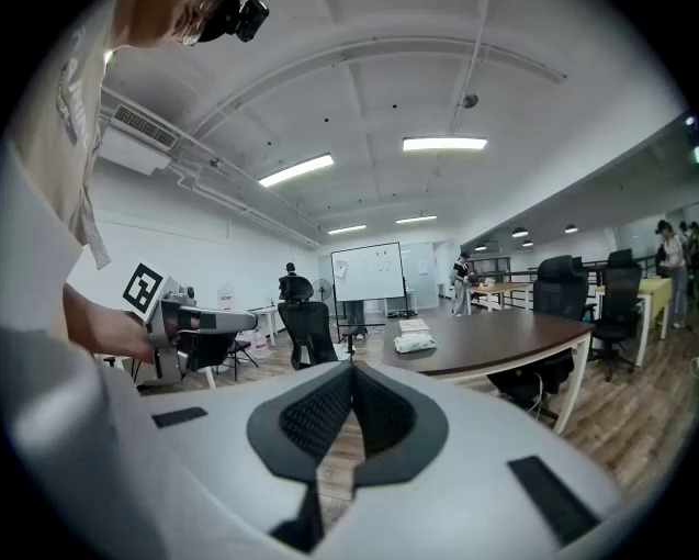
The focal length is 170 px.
### Compute the depth of the spot at pixel <339, 295> in camera coordinates. [meters]
2.9

### Compute the depth of the spot at pixel <214, 248> in camera coordinates. [meters]
2.6

### Compute the depth of the spot at pixel <353, 343> in camera coordinates. [meters]
3.1

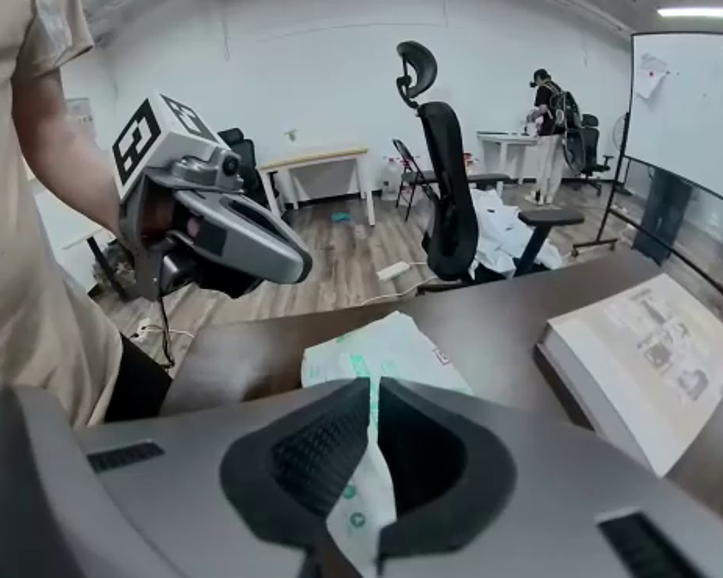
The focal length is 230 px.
### Compute the depth of the spot at pixel <419, 260> in camera coordinates. [meters]
1.7

### Compute the depth of the spot at pixel <441, 127> in camera coordinates. [meters]
0.6

### Compute the depth of the spot at pixel <358, 177> in camera coordinates. [meters]
2.7

